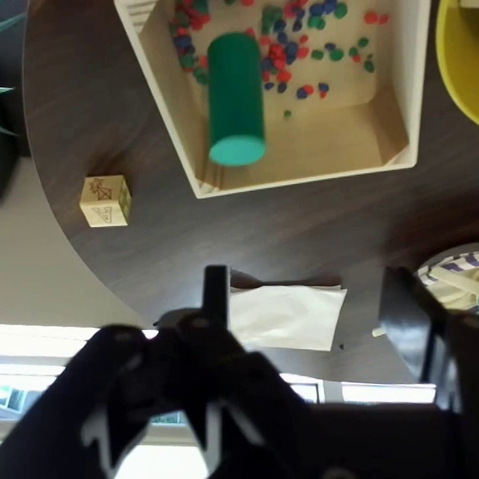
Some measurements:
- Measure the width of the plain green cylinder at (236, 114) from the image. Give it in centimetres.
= 2.9
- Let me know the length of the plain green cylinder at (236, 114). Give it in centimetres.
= 7.5
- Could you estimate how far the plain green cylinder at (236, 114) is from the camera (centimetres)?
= 25.6
